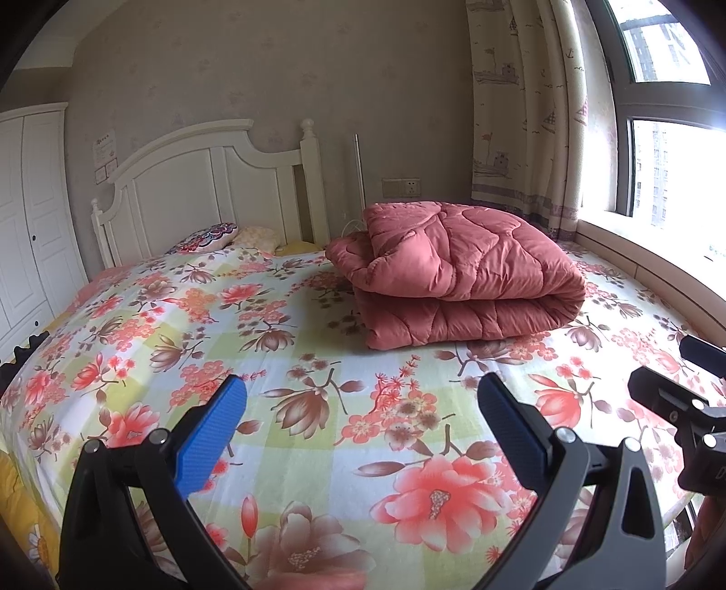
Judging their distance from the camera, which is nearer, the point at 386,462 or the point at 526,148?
the point at 386,462

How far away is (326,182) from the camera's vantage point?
117.1 centimetres

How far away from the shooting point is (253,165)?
3.596ft

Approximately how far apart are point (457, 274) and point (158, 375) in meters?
0.34

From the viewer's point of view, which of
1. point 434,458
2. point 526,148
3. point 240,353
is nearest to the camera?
point 434,458

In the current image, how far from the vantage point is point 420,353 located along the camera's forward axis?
26.0 centimetres

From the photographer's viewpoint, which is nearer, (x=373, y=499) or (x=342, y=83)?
(x=373, y=499)

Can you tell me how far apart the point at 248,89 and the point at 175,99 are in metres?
0.44

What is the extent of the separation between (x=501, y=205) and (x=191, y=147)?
54.93 inches

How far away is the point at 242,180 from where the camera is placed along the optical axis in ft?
3.69

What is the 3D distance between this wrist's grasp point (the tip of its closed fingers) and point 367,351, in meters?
0.14

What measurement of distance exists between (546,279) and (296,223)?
1.16 m

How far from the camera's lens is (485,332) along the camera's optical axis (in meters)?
0.25

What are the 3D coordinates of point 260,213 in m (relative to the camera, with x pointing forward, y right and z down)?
(1.200, -0.468, -0.398)

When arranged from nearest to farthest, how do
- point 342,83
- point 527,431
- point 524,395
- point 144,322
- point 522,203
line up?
point 527,431 < point 524,395 < point 144,322 < point 522,203 < point 342,83

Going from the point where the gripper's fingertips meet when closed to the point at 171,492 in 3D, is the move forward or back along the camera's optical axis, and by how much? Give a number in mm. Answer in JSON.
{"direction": "back", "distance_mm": 89}

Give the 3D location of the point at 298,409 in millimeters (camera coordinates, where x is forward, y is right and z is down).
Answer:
(211, -50, 89)

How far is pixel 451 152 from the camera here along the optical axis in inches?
43.57

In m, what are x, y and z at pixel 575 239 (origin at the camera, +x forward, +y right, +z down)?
(0.562, 0.563, -0.157)

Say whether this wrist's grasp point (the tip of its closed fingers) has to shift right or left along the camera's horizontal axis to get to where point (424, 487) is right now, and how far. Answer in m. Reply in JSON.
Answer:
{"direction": "right", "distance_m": 0.042}

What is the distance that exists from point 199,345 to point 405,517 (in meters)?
0.29

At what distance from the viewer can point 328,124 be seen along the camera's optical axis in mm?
1052

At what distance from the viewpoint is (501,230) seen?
0.26m

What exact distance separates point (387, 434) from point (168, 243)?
1542 mm

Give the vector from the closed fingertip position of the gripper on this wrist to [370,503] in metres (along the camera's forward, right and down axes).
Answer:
(0.011, 0.007, 0.093)

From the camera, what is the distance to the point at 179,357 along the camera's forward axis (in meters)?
0.28

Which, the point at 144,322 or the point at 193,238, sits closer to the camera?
the point at 144,322
